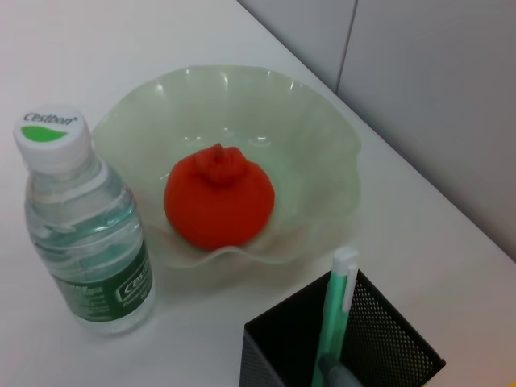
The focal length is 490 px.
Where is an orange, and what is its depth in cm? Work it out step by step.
Position in the image: (219, 205)
Opposite edges: (176, 165), (258, 233)
Apparent size = √((258 − 176)² + (233 − 165)²) = 107 px
True size ≈ 8.3 cm
Distance from the camera = focal length × true size / apparent size = 490 × 8.3 / 107 = 38.0 cm
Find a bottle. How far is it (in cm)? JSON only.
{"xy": [81, 226], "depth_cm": 25.5}
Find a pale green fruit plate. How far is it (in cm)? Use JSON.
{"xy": [322, 137], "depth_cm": 43.6}
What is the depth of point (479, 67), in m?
0.374
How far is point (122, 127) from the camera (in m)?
0.412
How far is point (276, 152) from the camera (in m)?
0.463
